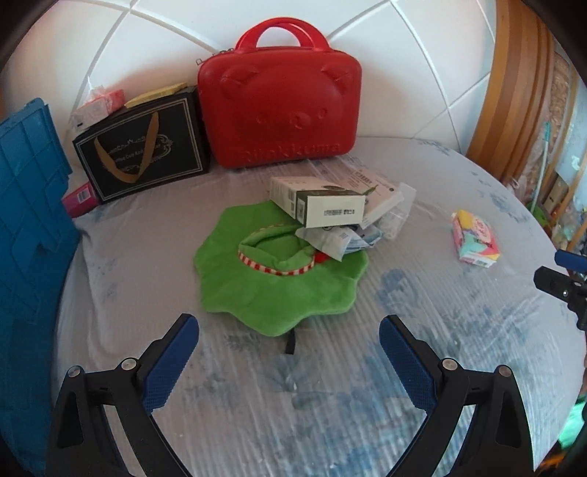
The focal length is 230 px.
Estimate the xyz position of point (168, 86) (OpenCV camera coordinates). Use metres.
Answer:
(-0.254, -0.347, 0.333)

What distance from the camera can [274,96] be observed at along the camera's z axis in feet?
0.990

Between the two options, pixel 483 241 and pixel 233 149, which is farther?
pixel 233 149

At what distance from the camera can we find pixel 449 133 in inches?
23.65

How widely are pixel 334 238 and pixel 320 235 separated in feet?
0.060

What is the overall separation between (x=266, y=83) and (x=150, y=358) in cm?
37.4

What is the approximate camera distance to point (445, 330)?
22.0cm

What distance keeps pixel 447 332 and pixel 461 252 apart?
0.137 m

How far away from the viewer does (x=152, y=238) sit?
31.7 cm

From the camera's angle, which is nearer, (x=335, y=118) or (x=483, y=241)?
(x=483, y=241)

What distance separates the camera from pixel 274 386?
194mm

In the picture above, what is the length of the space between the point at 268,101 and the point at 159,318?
0.353 metres

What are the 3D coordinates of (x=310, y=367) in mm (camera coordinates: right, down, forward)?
(22, 118, 207)

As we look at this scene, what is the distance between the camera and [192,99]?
1.006 feet

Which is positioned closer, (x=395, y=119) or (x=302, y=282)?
(x=302, y=282)

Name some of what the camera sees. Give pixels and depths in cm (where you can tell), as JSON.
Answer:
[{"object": "green cloth", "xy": [257, 290], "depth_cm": 22.9}, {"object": "box", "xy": [323, 209], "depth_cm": 23.5}, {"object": "blue crate", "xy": [29, 220]}]

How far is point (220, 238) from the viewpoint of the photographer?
297 mm

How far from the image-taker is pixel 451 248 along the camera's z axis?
301 millimetres
